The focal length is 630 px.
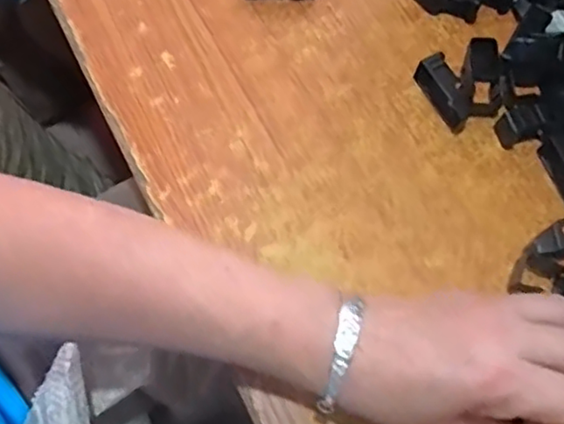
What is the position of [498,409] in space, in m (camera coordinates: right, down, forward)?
(0.099, 0.090, 0.292)

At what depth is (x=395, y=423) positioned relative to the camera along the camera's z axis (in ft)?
1.01

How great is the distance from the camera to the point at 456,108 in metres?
0.41

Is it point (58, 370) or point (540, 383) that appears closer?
point (540, 383)

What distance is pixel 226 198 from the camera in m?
0.40

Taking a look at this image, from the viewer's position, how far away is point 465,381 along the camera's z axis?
0.952 feet

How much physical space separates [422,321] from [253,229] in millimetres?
129

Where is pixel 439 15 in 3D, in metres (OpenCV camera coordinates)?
(0.114, -0.142, 0.456)

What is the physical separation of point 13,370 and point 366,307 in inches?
9.98

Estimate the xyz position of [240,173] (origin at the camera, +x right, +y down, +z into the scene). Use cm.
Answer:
(-2.6, -2.4, 40.6)

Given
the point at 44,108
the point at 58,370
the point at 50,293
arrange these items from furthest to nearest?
1. the point at 44,108
2. the point at 58,370
3. the point at 50,293

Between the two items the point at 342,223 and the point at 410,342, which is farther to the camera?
the point at 342,223

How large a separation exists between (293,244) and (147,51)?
0.17m

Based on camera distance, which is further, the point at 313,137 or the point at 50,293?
the point at 313,137

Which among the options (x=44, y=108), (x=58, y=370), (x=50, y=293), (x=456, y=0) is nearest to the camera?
(x=50, y=293)

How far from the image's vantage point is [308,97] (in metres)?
0.43

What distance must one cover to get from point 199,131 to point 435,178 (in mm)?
157

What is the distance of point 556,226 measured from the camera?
0.38m

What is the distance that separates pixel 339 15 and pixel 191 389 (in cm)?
29.3

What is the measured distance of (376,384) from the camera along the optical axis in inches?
11.86

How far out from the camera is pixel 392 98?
0.43 meters

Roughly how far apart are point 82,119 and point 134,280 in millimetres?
865

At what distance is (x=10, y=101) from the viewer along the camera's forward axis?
63.0 centimetres
